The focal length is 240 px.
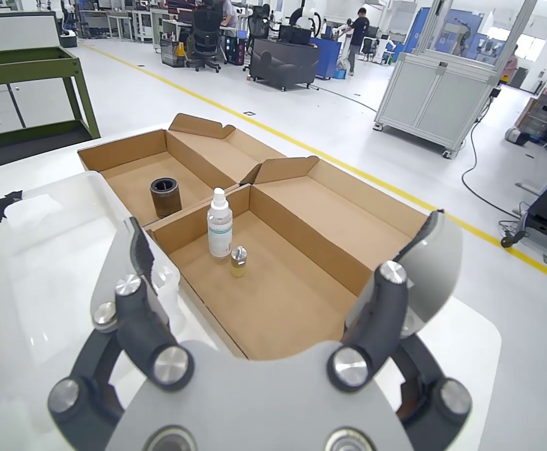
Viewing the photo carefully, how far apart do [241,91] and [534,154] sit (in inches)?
138.52

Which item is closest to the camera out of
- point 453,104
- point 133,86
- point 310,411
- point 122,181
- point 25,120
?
point 310,411

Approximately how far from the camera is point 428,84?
186.8cm

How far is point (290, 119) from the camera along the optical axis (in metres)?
2.322

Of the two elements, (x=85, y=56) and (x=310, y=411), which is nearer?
(x=310, y=411)

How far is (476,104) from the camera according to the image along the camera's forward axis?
1732 millimetres

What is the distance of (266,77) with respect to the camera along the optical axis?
3.005 m

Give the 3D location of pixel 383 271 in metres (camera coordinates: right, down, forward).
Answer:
(0.038, 0.016, 0.084)

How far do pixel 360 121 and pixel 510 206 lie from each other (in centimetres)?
156.0

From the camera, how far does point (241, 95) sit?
2694mm

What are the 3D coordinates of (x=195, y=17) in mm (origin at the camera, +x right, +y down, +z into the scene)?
(-1102, -2926, 2980)

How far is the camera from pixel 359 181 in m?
0.558

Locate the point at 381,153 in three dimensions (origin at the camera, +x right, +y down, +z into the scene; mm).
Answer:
(939, -631, 2007)

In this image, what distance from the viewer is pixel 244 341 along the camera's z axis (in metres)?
0.339

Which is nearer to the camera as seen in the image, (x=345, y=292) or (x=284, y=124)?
(x=345, y=292)

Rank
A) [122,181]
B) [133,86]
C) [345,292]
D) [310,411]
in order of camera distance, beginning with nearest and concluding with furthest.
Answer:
[310,411] → [345,292] → [122,181] → [133,86]

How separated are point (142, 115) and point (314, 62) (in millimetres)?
2288

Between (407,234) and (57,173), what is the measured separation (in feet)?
2.637

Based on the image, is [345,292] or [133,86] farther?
[133,86]

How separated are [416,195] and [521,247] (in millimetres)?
650

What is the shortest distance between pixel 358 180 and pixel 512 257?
4.441 feet

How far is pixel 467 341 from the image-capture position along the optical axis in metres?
0.368

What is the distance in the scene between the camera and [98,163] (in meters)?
0.538
